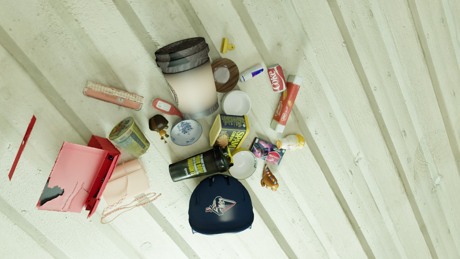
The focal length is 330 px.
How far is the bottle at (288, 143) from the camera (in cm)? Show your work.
Edge pixels: (276, 144), (304, 140)
Actual size ~ 11.4 cm
Size in pixels = sqrt((304 - 276)**2 + (144 - 140)**2) = 28 px
Distance from the camera = focal length * actual size / size in pixels = 330 * 11.4 / 28 = 134.4 cm
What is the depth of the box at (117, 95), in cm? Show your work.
Edge pixels: (84, 86), (143, 103)
Actual size ~ 19.3 cm
Size in pixels = sqrt((143 - 84)**2 + (103 - 86)**2) = 61 px
Distance from the camera = focal length * actual size / size in pixels = 330 * 19.3 / 61 = 104.4 cm
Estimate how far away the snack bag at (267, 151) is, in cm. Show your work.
Edge pixels: (250, 145), (281, 159)
Actual size ~ 13.4 cm
Size in pixels = sqrt((281 - 250)**2 + (159 - 145)**2) = 34 px
Distance from the camera = focal length * actual size / size in pixels = 330 * 13.4 / 34 = 130.1 cm
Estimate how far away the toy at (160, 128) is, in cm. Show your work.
Edge pixels: (150, 118), (169, 136)
Actual size ~ 8.8 cm
Size in pixels = sqrt((169 - 150)**2 + (136 - 118)**2) = 26 px
Distance from the camera = focal length * actual size / size in pixels = 330 * 8.8 / 26 = 111.7 cm
